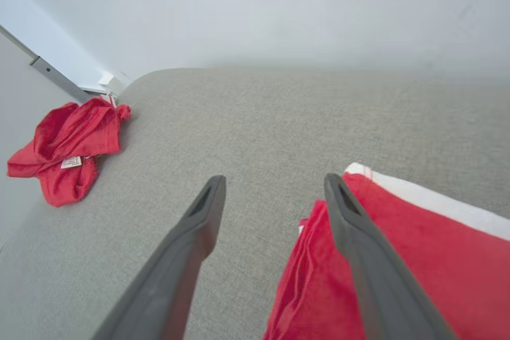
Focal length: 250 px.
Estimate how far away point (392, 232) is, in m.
0.193
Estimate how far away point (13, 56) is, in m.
0.779
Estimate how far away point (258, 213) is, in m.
0.234
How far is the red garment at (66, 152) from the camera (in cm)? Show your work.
Physical size ~ 15.1 cm
Opposite edges: (41, 185), (106, 101)
Size in the image = sqrt((106 - 41)**2 + (185 - 101)**2) = 106 px
Distance = focal length * physical size / size in the image = 250 * 15.1 / 106 = 35.6 cm
